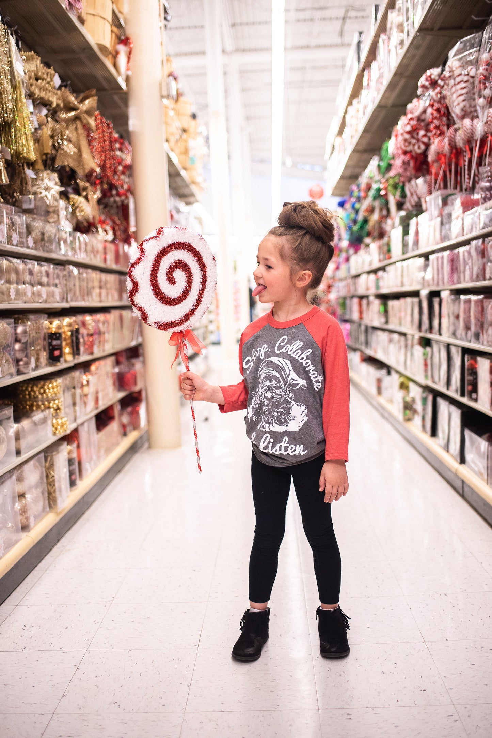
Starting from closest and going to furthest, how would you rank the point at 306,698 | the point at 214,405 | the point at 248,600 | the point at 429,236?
1. the point at 306,698
2. the point at 248,600
3. the point at 429,236
4. the point at 214,405

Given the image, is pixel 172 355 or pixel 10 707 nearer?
pixel 10 707

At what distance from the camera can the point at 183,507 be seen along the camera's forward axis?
9.41 feet

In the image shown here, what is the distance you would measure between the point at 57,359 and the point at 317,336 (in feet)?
5.11

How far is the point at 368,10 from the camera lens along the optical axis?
8664 millimetres

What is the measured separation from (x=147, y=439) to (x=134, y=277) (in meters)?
2.88

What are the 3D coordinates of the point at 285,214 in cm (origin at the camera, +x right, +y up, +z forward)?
(11, 43, 150)

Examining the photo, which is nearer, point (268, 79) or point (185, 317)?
point (185, 317)

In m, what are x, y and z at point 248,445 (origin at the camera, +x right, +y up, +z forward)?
(0.02, -0.58, 4.11)

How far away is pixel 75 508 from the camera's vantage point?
2.70m

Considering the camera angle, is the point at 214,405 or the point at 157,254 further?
the point at 214,405

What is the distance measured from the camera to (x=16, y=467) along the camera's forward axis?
2191 millimetres

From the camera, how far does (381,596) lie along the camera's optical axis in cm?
192

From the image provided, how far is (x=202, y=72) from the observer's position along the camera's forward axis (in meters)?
11.2

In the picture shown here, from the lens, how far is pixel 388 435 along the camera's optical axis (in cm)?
423

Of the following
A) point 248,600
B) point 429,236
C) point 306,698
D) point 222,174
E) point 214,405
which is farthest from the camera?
point 222,174

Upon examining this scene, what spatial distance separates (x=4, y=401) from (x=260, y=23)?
9.49 m

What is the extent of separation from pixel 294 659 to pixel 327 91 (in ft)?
42.9

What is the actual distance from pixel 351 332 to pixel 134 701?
19.7 ft

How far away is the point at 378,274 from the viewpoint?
5121mm

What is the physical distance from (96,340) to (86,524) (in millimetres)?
1111

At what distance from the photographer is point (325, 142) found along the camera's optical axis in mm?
16766

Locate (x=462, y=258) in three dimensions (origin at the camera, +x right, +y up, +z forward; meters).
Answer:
(1.12, 0.57, 2.78)
